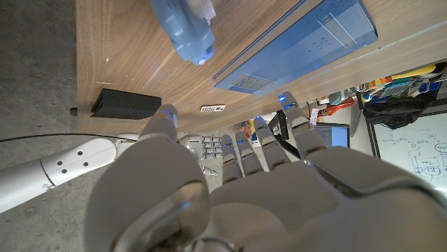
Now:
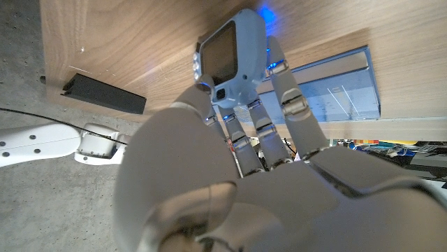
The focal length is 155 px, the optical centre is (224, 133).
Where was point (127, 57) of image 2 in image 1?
[142, 55]
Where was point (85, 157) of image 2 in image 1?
hidden
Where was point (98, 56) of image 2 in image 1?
[120, 62]
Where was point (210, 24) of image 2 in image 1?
out of view
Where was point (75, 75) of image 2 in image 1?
[101, 91]
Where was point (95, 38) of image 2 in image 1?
[117, 44]
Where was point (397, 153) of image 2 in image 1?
[419, 91]
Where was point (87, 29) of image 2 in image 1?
[111, 36]
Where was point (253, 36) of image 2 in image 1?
out of view
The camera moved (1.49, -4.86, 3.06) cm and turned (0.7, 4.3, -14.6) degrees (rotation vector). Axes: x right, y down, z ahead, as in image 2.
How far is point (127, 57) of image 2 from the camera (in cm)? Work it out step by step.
Same point in image 1: (142, 55)
Lens distortion: small, but non-square pixels can throw off triangulation
Depth by eye ≈ 20.5 cm
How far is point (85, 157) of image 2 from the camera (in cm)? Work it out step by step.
Same point in image 1: hidden, so can't triangulate
Depth by eye ≈ 38.2 cm
